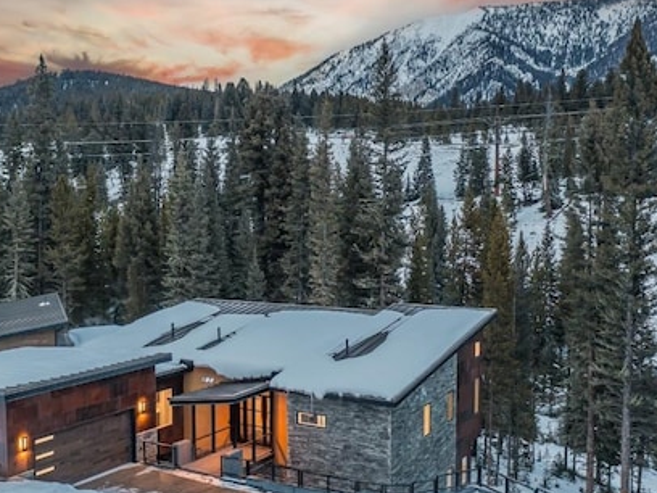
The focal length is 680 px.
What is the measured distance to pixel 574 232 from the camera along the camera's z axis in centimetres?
4034

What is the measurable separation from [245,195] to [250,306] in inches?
584

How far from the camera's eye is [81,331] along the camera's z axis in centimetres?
3574

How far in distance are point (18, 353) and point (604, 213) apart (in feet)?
72.3

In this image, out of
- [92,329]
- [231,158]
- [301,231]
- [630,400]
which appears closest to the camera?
[630,400]

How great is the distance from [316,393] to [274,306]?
1215cm

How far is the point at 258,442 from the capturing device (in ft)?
74.6

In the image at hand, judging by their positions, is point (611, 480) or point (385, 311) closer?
point (385, 311)

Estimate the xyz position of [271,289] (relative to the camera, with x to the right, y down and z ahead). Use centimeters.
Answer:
(-379, 282, 4485)

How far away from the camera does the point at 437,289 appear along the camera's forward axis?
50.9 m

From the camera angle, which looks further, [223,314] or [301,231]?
[301,231]

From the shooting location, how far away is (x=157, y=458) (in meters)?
20.9

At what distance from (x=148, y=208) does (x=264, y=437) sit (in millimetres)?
28229

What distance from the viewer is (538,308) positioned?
43.5 meters

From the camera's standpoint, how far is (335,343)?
23.9 metres

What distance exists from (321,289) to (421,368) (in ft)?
58.4

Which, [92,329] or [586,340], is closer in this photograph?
[586,340]

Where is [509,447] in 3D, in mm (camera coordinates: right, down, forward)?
(10362, 11526, 39667)

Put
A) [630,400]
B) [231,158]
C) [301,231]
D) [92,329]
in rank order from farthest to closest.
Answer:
[231,158] → [301,231] → [92,329] → [630,400]

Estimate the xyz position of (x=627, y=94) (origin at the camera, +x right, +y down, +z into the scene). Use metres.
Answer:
(11.54, -5.89, 27.47)

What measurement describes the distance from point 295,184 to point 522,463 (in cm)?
2214

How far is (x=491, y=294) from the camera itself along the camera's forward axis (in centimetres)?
3727

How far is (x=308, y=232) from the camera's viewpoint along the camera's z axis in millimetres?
42826
